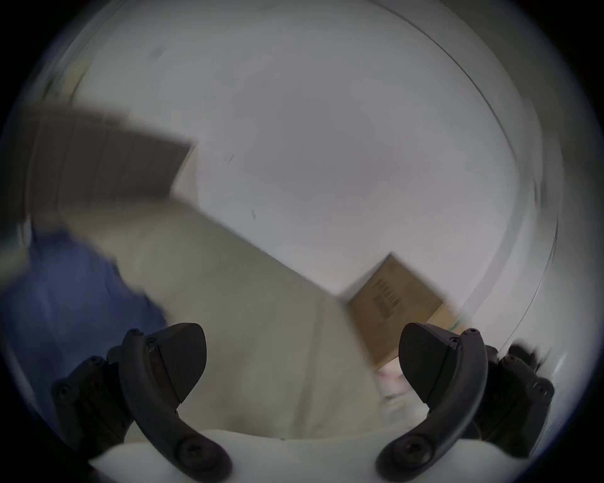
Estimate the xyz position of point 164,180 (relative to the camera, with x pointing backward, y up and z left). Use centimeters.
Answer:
(-83.0, 36.9, 82.5)

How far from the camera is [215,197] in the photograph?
101.9 cm

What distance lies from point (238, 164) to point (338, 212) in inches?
27.02

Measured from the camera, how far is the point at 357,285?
4.139ft

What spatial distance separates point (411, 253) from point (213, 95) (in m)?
1.813

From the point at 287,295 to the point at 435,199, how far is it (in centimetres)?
126.1

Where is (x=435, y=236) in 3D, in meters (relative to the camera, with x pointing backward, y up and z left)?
(-1.181, 0.048, -1.072)

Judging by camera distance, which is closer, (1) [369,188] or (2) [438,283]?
(1) [369,188]

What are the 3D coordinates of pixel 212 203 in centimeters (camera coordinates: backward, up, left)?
(-102.7, 24.5, 57.0)

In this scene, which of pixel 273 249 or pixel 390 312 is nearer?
pixel 390 312

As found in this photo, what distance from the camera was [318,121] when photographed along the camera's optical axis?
36.23 inches

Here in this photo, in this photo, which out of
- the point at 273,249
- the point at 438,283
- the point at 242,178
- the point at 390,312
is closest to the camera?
the point at 390,312

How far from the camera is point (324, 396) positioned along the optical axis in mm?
429

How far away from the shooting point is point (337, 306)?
44.98 inches

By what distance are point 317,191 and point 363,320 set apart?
33.58 inches

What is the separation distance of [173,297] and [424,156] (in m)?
1.573

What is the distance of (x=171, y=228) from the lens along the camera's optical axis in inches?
25.12

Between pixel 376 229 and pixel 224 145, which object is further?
pixel 376 229

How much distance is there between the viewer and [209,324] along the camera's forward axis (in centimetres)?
41.4

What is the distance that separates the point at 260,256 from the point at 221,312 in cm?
55.2

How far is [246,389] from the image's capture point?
31.7 centimetres

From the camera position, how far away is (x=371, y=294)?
3.659ft

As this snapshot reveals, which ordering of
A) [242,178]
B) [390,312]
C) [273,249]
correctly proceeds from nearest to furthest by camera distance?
[390,312]
[242,178]
[273,249]
